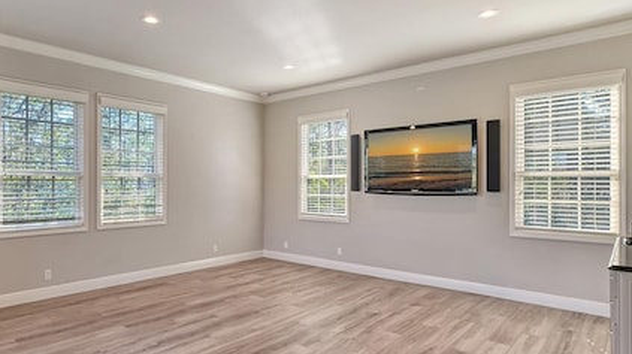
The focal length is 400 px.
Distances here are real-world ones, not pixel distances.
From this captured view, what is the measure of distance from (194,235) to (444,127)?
4001 millimetres

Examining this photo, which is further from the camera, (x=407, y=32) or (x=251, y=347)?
(x=407, y=32)

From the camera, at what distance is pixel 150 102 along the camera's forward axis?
5.68 m

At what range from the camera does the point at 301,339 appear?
3.55 meters

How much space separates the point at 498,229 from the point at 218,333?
11.4 ft

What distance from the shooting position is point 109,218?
524cm

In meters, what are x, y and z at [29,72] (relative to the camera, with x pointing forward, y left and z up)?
(4.47, 3.34, 1.21)

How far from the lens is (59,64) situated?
15.5 feet

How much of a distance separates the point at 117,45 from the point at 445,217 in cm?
461

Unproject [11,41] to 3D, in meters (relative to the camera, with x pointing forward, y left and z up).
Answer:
(4.30, 3.42, 1.52)

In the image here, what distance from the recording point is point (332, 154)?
263 inches

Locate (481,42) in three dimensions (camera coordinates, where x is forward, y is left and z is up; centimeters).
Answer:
(481, -188, 154)

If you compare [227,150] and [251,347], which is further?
[227,150]

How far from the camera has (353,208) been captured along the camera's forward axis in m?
6.33

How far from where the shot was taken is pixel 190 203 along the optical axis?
6230 mm

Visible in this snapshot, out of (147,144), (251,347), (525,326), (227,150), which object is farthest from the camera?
(227,150)

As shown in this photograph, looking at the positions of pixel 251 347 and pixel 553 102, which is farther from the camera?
pixel 553 102

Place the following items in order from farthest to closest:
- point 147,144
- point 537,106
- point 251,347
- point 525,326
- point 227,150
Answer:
1. point 227,150
2. point 147,144
3. point 537,106
4. point 525,326
5. point 251,347

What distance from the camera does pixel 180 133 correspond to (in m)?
6.09

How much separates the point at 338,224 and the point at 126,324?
11.7ft

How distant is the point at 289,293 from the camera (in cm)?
503

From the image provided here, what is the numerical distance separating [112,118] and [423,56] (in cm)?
418

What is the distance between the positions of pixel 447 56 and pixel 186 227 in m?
4.43
